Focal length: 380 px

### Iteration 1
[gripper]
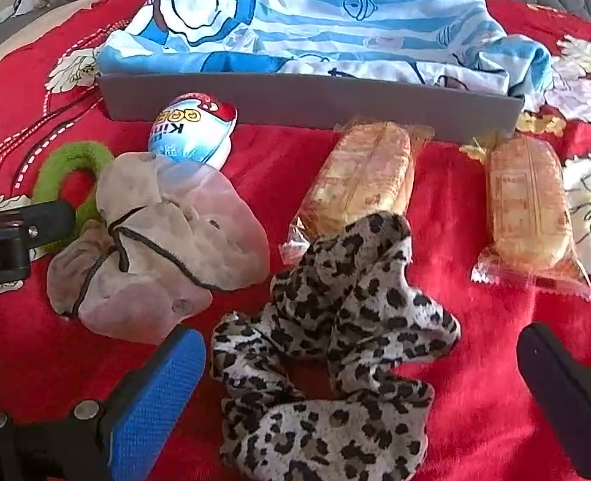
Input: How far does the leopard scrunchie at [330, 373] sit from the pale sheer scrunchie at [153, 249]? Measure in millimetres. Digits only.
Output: 72
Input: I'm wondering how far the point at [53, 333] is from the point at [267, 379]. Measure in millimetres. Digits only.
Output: 109
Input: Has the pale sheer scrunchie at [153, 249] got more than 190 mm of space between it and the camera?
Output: No
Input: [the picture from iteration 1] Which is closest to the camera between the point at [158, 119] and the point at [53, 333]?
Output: point at [53, 333]

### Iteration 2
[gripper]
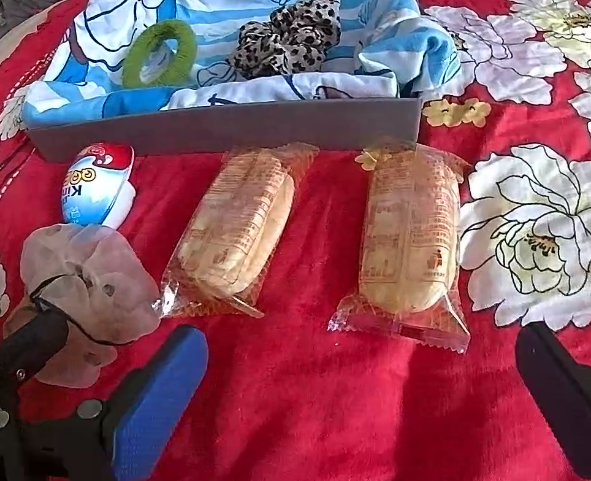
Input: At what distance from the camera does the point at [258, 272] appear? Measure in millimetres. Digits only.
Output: 167

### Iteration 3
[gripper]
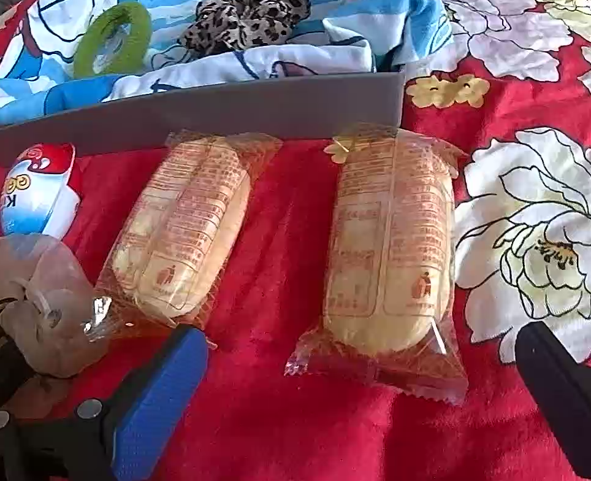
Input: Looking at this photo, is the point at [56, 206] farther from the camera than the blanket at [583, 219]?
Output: Yes
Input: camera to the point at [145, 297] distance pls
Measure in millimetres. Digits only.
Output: 121
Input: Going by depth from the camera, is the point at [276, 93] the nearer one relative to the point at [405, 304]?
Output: No
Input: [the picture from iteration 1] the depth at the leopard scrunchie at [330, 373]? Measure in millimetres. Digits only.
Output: 115

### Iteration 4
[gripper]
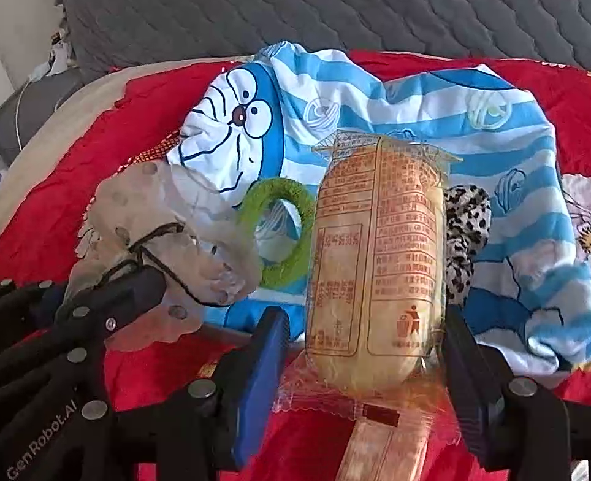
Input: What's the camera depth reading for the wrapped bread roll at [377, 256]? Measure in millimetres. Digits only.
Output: 103

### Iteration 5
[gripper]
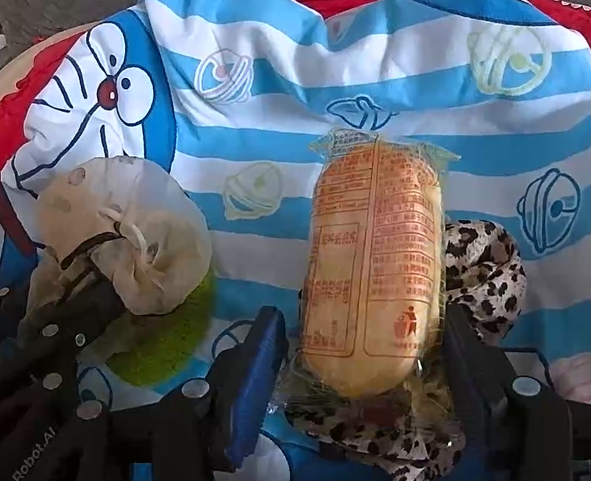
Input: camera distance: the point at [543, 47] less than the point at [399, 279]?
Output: No
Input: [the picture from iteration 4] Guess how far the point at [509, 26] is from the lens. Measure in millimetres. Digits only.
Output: 412
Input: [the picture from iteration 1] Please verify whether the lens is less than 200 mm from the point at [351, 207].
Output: Yes

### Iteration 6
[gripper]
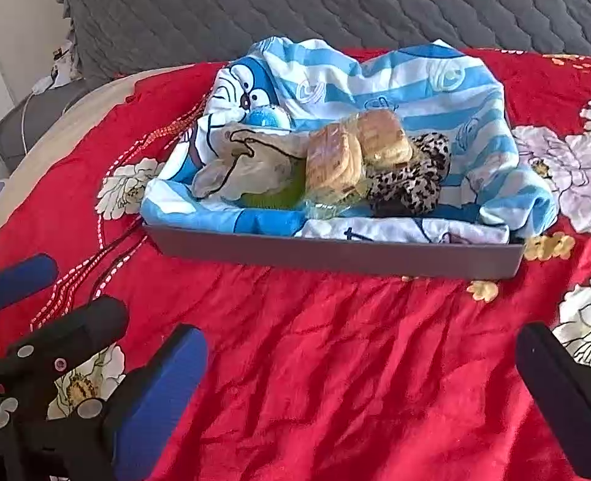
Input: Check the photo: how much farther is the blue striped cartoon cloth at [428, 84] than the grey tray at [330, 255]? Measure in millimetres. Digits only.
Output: 75
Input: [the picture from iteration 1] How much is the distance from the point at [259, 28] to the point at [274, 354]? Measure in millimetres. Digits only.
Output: 327
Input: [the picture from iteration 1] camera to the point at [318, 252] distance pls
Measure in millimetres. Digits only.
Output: 128
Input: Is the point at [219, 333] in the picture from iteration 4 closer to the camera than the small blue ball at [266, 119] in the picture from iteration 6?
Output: Yes
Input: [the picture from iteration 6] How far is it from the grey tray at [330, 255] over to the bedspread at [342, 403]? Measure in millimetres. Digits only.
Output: 101
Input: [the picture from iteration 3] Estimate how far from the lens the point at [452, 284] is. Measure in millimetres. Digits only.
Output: 119
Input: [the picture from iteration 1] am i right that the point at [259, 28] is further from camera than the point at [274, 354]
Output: Yes
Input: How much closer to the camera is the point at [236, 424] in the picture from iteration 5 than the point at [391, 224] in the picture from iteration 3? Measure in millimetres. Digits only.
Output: 45
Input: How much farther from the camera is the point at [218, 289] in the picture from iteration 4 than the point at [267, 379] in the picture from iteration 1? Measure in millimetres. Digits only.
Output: 41
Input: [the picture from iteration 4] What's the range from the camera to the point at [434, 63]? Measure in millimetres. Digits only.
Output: 408
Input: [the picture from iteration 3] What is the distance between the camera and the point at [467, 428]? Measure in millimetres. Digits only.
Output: 102
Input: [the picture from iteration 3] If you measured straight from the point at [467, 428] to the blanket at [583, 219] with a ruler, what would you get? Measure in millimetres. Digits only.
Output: 97
